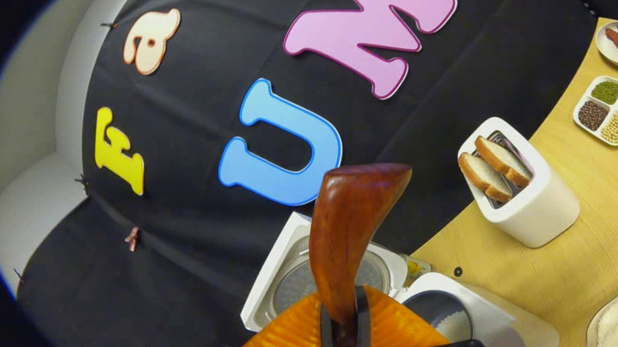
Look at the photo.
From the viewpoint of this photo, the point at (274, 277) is 31.7 cm away.
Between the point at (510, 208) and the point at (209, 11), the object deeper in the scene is the point at (209, 11).
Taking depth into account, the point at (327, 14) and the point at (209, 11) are 33.4 cm apart.
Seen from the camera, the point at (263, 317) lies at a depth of 32.5 cm.
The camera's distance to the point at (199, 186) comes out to 68.1 cm.
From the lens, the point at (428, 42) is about 43.2 cm away.
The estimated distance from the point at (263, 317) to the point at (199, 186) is 48.4 cm.
